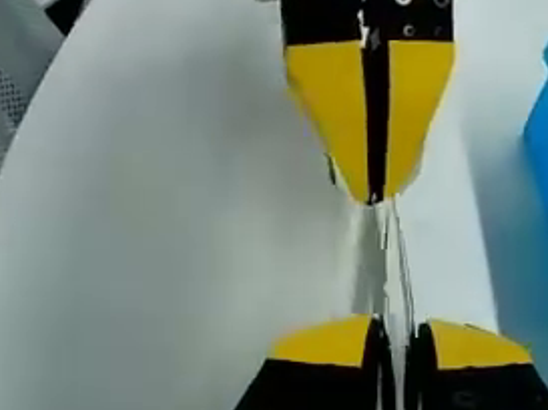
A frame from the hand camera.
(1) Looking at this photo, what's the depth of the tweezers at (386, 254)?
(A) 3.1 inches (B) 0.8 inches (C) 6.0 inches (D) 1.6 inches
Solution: C
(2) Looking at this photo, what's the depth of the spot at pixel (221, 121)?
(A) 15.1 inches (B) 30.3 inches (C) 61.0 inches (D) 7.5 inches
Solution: D
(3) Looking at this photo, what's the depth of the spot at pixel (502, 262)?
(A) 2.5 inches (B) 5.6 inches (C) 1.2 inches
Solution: B
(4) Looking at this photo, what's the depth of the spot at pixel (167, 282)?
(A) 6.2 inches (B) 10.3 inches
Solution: A
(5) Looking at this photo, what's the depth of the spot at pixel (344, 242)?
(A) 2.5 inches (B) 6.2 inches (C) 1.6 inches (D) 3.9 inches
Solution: B
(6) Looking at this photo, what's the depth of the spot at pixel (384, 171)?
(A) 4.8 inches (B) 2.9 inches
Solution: A
